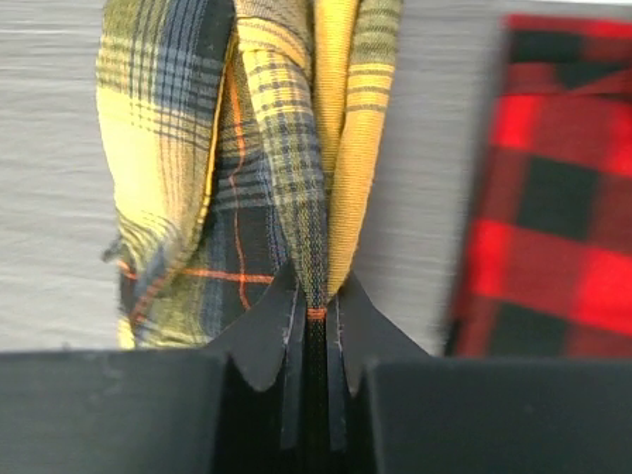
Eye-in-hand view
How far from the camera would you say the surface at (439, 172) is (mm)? 312 mm
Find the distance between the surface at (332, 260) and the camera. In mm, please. 117 mm
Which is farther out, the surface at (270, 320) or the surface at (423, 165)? The surface at (423, 165)
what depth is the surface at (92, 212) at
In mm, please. 364 mm
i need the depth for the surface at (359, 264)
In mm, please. 325 mm
